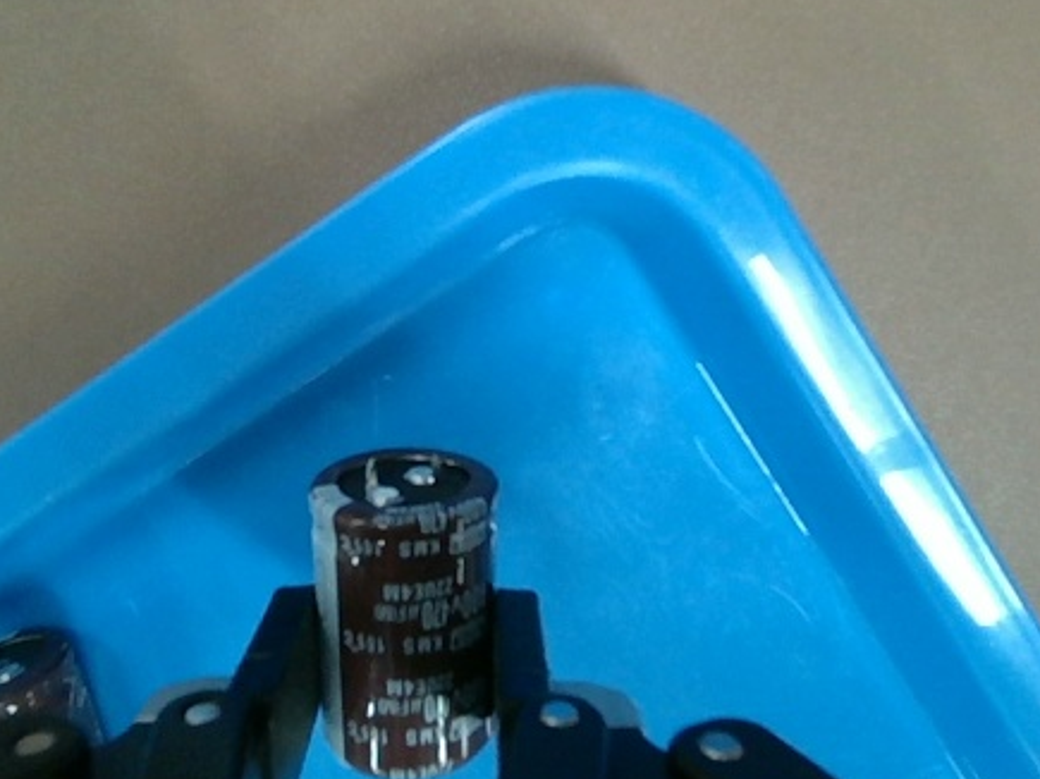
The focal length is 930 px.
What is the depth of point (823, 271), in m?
0.15
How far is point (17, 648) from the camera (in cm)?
18.6
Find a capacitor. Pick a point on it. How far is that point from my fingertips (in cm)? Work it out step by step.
Where the fingertips would meet: at (403, 675), depth ≈ 16.4 cm
Capacitor: at (400, 605), depth ≈ 14.1 cm
Forward = object depth - fingertip depth = 14.1 - 16.4 = -2.3 cm
Right of the fingertips ≈ 0.1 cm
Down from the fingertips ≈ -2.0 cm
Distance = √(forward² + right² + down²) = √((-2.3)² + 0.1² + (-2.0)²) = 3.0 cm
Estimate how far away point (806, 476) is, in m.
0.17
